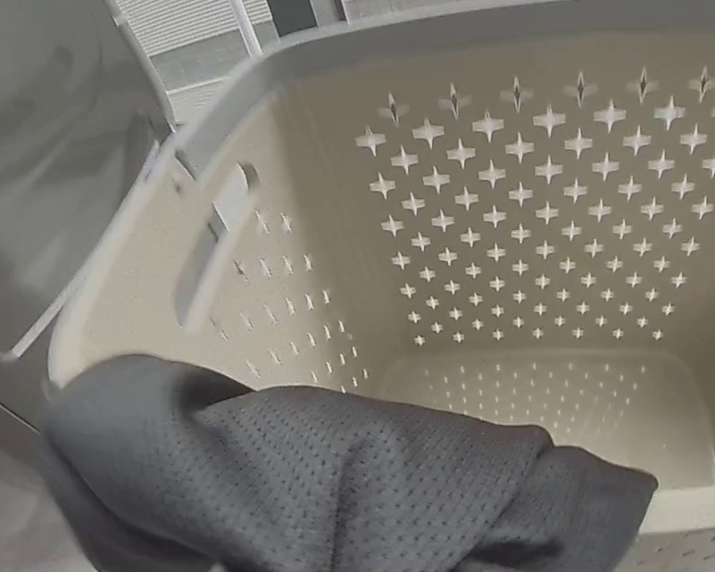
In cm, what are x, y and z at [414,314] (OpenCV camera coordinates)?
(5.6, 2.8, 45.3)

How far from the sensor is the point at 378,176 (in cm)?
33.1

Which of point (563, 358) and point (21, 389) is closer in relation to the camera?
point (21, 389)

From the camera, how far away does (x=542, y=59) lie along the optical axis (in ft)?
0.818

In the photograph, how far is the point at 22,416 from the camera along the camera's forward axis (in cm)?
30.3

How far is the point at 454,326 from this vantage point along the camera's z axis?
45.7 cm

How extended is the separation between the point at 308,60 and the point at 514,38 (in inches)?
4.97

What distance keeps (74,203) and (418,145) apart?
296 mm

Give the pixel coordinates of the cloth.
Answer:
(333,502)

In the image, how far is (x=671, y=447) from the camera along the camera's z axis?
37.7cm

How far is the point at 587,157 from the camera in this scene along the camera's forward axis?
291mm

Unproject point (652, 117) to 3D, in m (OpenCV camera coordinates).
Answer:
(0.192, -0.103, 0.259)

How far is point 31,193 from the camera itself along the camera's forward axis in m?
0.313

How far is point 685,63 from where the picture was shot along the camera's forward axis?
0.229m

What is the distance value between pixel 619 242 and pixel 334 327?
237mm

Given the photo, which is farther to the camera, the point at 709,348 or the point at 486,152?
the point at 709,348

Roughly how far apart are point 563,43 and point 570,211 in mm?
129
